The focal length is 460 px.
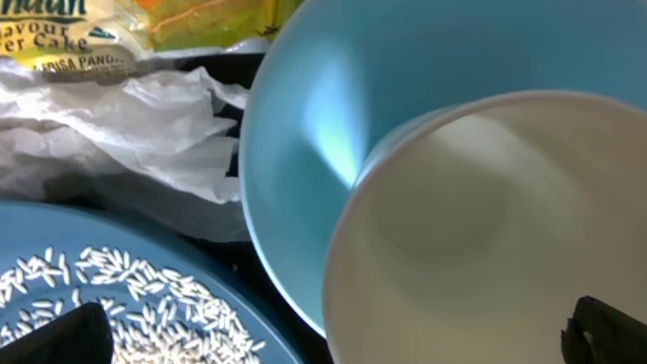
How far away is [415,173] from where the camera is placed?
16.9 centimetres

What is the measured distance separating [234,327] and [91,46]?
0.11 m

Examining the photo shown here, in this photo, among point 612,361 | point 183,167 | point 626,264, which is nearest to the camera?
point 612,361

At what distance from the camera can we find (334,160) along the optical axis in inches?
6.09

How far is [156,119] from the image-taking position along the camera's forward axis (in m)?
0.14

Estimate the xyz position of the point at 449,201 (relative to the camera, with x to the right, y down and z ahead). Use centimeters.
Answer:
(4.7, 0.7, 17.0)

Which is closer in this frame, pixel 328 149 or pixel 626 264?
pixel 626 264

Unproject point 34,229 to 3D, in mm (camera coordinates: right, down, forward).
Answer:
(-99, 16, 159)

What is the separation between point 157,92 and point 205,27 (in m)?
0.03

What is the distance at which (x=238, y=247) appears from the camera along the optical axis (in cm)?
17.1

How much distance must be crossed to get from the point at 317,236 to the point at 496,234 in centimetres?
6.9

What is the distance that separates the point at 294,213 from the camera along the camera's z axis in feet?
0.44

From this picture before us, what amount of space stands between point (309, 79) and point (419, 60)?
3.7cm

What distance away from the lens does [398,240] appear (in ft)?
0.57

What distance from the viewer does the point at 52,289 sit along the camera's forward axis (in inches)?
6.98

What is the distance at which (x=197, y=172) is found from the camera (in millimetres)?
134

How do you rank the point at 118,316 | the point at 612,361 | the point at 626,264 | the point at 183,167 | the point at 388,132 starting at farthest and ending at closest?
the point at 118,316 > the point at 388,132 > the point at 183,167 > the point at 626,264 > the point at 612,361

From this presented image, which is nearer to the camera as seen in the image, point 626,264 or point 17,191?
point 626,264

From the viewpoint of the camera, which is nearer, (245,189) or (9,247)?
(245,189)

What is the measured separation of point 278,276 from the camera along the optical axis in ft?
0.41

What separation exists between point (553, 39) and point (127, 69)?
0.426 ft

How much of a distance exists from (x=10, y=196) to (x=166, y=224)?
0.05 metres

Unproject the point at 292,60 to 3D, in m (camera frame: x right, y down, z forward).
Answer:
(-0.008, -0.032, 0.122)
